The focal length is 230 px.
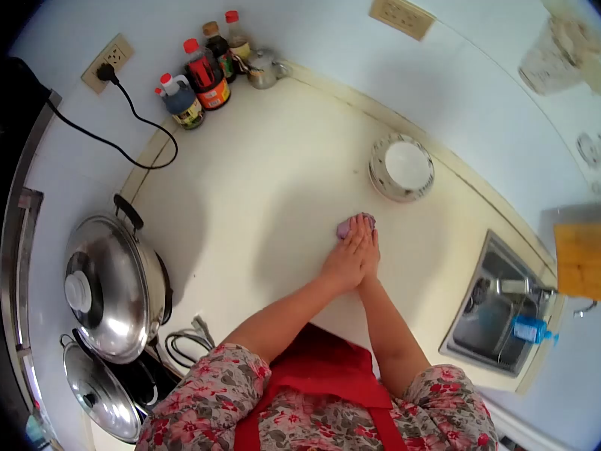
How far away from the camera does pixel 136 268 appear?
0.35 meters

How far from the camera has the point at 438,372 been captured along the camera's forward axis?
0.714 feet

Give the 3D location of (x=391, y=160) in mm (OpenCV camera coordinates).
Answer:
(211, -155, 500)

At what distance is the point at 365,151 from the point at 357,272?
1.118 ft

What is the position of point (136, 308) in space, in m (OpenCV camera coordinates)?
(-0.318, 0.155, 0.340)

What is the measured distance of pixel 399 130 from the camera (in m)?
0.58

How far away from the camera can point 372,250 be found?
52.8 centimetres

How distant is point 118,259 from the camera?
34.5cm

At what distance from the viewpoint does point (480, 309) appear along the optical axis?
0.72 m

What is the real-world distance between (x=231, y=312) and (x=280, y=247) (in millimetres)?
210

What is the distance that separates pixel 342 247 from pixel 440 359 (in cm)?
47.9

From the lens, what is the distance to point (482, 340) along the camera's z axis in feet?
2.26

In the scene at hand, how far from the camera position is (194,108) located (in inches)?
20.01

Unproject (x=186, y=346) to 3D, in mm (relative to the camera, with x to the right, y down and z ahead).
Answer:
(-319, 328, 518)

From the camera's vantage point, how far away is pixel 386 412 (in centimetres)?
19.7

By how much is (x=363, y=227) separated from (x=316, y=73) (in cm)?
48.9

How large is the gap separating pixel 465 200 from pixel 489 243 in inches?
6.55

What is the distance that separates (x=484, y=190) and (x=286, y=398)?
784 millimetres
